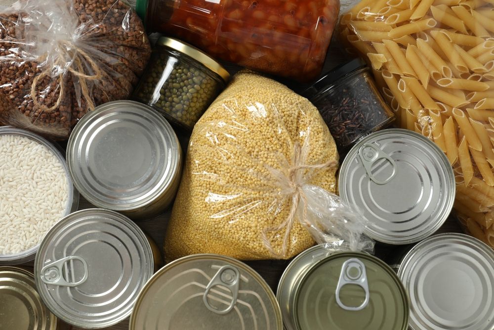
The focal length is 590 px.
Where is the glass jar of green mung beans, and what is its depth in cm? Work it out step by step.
Position in the image: (181, 82)
Edge pixels: (144, 74), (221, 90)
Span in pixels = sqrt((221 - 144)^2 + (90 - 74)^2) = 79 px
Physical span ≈ 5.5 cm
Depth = focal length * physical span / span in pixels = 590 * 5.5 / 79 = 41.1 cm
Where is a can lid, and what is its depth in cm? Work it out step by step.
Position in the image: (398, 185)
Edge pixels: (358, 142), (438, 227)
Span in pixels = sqrt((438 - 358)^2 + (227 - 142)^2) = 117 px
Physical span ≈ 7.9 cm
Depth = focal length * physical span / span in pixels = 590 * 7.9 / 117 = 39.8 cm
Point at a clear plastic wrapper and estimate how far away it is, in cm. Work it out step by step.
Position in the image: (260, 179)
Edge pixels: (260, 258), (261, 77)
Span in pixels = sqrt((261 - 260)^2 + (258 - 77)^2) = 181 px
Physical span ≈ 12.1 cm
Depth = focal length * physical span / span in pixels = 590 * 12.1 / 181 = 39.4 cm
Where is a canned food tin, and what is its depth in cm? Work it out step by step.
Position in the image: (125, 159)
Edge pixels: (85, 115), (167, 206)
Span in pixels = sqrt((167 - 85)^2 + (206 - 115)^2) = 122 px
Physical span ≈ 8.2 cm
Depth = focal length * physical span / span in pixels = 590 * 8.2 / 122 = 39.7 cm
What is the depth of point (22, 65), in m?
0.39
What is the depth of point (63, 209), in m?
0.41
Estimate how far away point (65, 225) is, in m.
0.39
